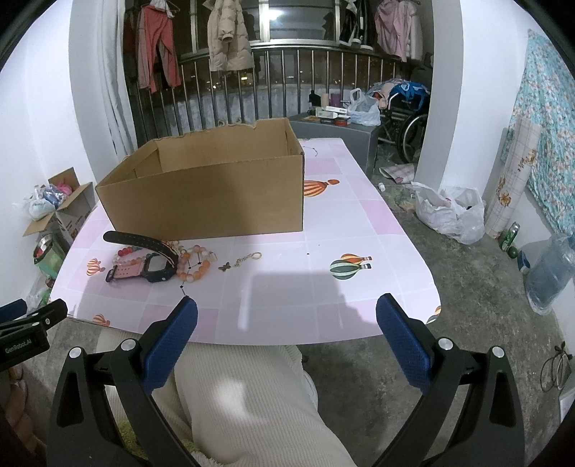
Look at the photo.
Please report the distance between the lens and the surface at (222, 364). 180 millimeters
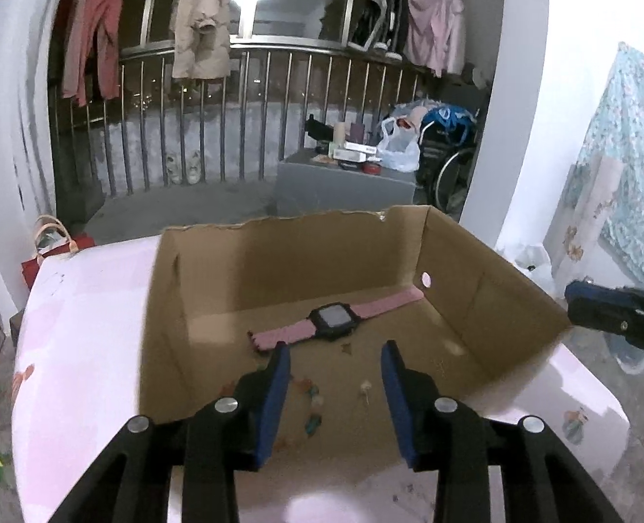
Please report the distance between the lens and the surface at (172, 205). 1776 millimeters
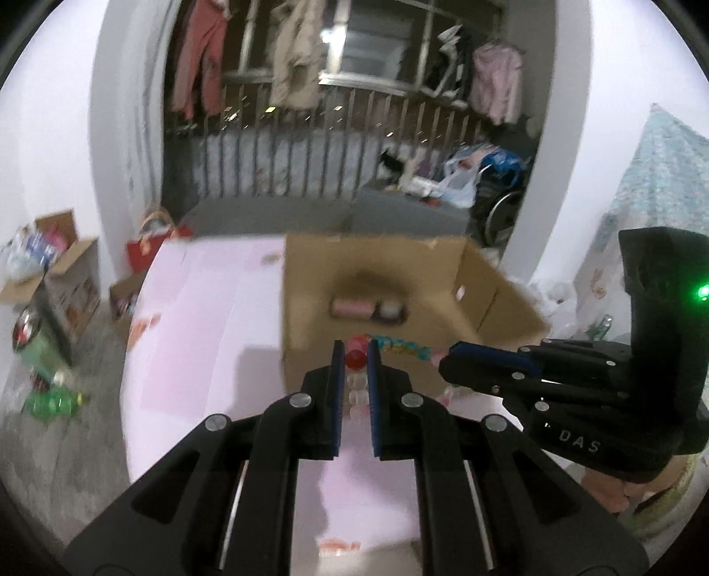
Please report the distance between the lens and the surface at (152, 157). 914 millimeters
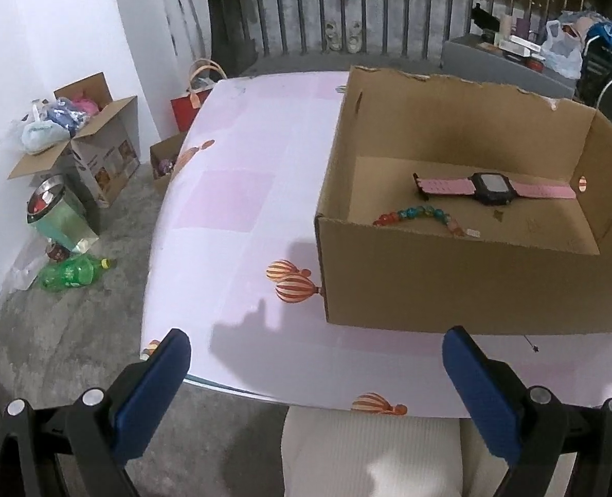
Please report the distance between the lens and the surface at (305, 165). 361 millimeters
